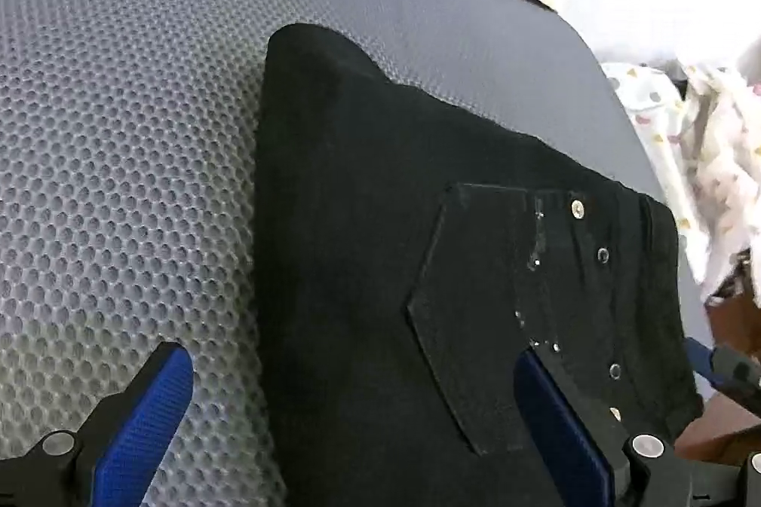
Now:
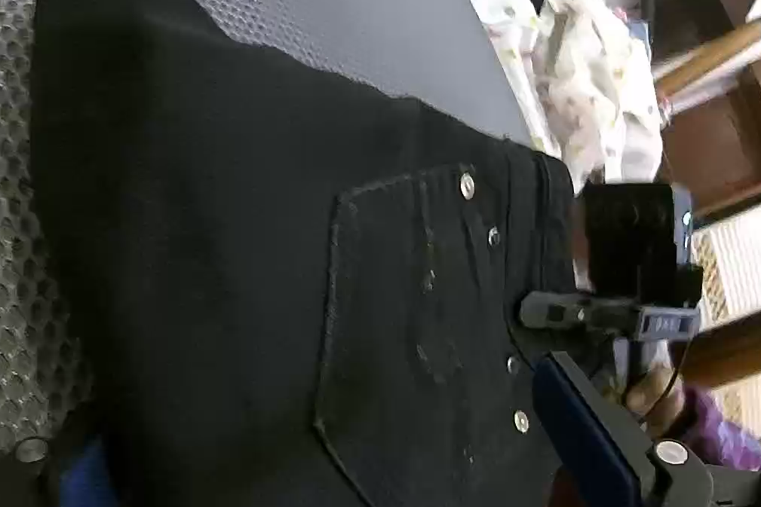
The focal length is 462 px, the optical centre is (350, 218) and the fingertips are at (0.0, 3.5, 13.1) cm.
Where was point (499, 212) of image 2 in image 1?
[609, 236]
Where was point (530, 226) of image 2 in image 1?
[637, 252]
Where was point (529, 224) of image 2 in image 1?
[637, 251]
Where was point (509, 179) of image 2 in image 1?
[617, 211]
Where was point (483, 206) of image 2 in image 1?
[593, 227]
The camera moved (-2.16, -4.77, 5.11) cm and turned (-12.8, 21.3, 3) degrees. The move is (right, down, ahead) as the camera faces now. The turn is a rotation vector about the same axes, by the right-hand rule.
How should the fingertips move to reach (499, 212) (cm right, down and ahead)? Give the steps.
Match in image 1: (609, 236)
Lens distortion: too large to triangulate
Estimated depth ≈ 21.5 cm
Right of the camera ≈ 7.2 cm
Down from the camera ≈ -0.3 cm
Offset = (right, down, depth) − fingertips = (7.2, -0.3, 21.5) − (0.0, 3.5, 13.1) = (7.2, -3.8, 8.4) cm
Would the fingertips close on that exact spot? no
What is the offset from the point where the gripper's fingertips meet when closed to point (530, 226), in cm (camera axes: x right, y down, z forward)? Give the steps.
Match in image 1: (637, 252)
Lens distortion: too large to triangulate
Estimated depth ≈ 24.0 cm
Right of the camera ≈ 9.8 cm
Down from the camera ≈ 0.4 cm
Offset = (right, down, depth) − fingertips = (9.8, 0.4, 24.0) − (0.0, 3.5, 13.1) = (9.8, -3.1, 10.9) cm
Would the fingertips close on that exact spot? no
